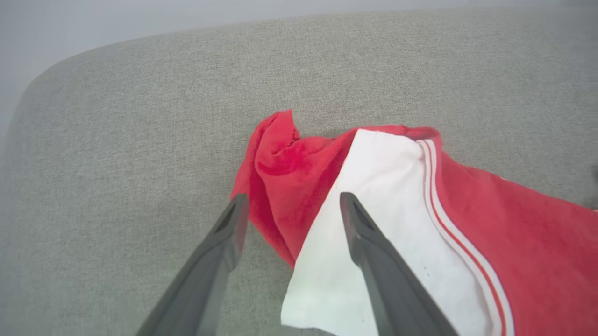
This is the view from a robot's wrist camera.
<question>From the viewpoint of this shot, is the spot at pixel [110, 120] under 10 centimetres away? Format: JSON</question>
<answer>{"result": false}</answer>
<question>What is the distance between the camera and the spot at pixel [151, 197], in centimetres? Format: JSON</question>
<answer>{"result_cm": 19.7}</answer>
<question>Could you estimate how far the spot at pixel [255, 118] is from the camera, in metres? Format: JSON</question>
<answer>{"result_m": 0.215}</answer>
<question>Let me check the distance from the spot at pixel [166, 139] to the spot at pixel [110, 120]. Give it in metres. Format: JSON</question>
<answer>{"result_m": 0.072}</answer>
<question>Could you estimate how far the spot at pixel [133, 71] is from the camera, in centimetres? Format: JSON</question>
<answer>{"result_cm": 24.9}</answer>
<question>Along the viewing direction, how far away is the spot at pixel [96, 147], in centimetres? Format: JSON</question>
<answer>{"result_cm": 21.9}</answer>
